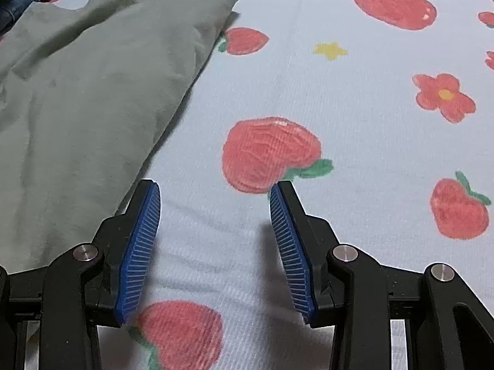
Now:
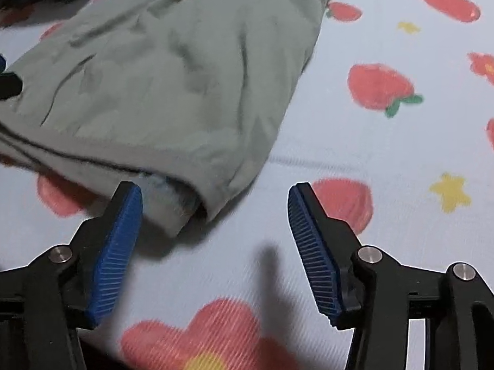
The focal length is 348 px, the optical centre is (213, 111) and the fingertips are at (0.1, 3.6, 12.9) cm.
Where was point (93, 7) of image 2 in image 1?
out of view
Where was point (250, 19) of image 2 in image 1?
[102, 72]
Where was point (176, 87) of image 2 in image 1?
[12, 174]
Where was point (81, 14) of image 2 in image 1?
out of view
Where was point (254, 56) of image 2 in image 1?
[90, 130]
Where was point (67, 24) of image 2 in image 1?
out of view
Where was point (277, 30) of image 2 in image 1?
[129, 86]
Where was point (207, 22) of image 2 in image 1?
[62, 85]
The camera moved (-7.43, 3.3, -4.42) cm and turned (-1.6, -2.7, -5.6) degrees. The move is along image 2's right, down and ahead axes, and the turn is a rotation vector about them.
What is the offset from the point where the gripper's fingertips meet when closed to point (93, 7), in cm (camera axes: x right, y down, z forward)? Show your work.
Match in image 1: out of view, so can't triangulate
Estimated depth ≈ 30.9 cm
Right of the camera ≈ -11.5 cm
Down from the camera ≈ -10.0 cm
Offset = (right, down, depth) − fingertips = (-11.5, -10.0, 30.9) − (0.1, 3.6, 12.9) = (-11.6, -13.6, 18.0) cm
If I closed now, would that point be between the fingertips? no
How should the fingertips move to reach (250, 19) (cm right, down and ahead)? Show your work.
Match in image 1: (102, 72)
Lens distortion: small
Corrected for the turn = (102, 72) rotated by (1.6, 2.7, 5.6) degrees = (124, 53)
Parallax in x = 124 − 250 = -126 px
Pixels from centre = 124 − 213 = -89 px
Depth = (focal length × move right − pixels from centre × move ahead) ÷ parallax = (348 × (-7.43) − (-89) × (-4.42)) ÷ (-126) = (-2585.64 − 393.38) ÷ (-126) = -2979.02 ÷ (-126) = 23.6 cm
Right of the camera ≈ 2.6 cm
Down from the camera ≈ -6.5 cm
Offset = (right, down, depth) − fingertips = (2.6, -6.5, 23.6) − (0.1, 3.6, 12.9) = (2.5, -10.1, 10.7) cm
If I closed now, would that point be between the fingertips? no
